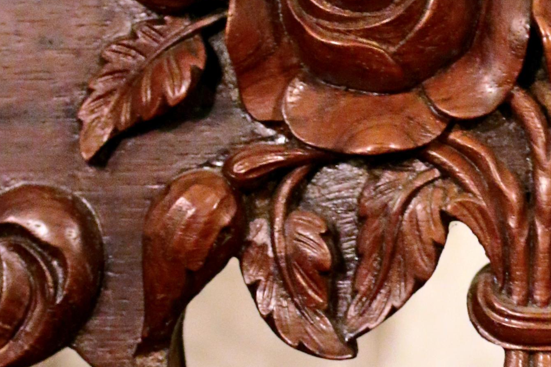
What length does the carved acanthus leaf at x=295, y=273 have in mm? 36mm
the carved acanthus leaf at x=295, y=273 how wide
Use mm. 19mm
Q: distance between the carved stem at x=544, y=185 and the carved rose at x=376, y=13 in mm? 49mm
